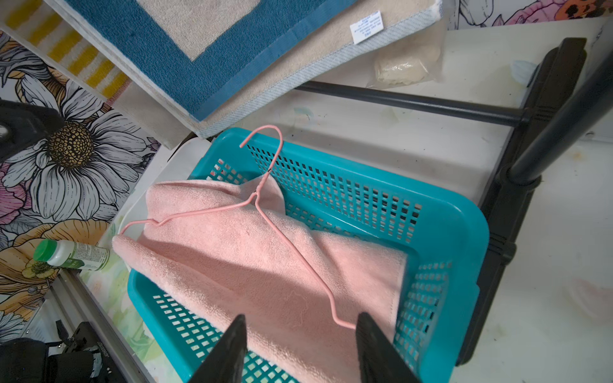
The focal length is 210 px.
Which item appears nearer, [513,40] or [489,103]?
[489,103]

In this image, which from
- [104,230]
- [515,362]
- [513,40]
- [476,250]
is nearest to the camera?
[476,250]

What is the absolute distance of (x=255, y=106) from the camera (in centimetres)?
32.4

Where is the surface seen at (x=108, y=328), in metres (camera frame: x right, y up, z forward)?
(-0.373, -0.230, 0.414)

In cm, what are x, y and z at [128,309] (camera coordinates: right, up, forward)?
(-33.3, -19.6, 41.3)

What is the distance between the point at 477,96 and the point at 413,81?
95 millimetres

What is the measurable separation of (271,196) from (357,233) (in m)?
0.143

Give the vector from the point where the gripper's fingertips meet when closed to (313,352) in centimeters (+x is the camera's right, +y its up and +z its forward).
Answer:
(1.1, -7.9, 10.0)

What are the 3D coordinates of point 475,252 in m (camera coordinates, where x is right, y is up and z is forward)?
(0.135, -0.038, 0.166)

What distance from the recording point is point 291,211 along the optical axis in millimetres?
351

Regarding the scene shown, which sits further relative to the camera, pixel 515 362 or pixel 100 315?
pixel 100 315

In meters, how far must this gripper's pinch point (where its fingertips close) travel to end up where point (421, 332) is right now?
0.138

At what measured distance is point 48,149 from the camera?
1.550 feet

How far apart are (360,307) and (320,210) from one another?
0.448 feet

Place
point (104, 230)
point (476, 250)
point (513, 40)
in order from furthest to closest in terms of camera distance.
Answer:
point (104, 230), point (513, 40), point (476, 250)

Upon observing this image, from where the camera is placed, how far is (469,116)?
0.286 metres

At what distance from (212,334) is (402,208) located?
0.261m

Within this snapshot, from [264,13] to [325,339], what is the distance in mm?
334

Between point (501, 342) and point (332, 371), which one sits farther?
point (501, 342)

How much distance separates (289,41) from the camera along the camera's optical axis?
259 mm

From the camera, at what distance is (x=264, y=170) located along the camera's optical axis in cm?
35.4

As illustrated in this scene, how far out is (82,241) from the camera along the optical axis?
1.842 ft

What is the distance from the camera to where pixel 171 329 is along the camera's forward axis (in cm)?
24.3

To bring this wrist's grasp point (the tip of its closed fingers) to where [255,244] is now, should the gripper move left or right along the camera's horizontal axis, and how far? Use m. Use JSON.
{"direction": "left", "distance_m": 0.060}

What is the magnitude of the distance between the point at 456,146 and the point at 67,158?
0.788 meters

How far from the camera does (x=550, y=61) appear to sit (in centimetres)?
27.1

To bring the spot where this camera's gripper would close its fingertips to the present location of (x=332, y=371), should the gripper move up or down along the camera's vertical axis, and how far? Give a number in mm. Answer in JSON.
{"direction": "down", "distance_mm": 78}
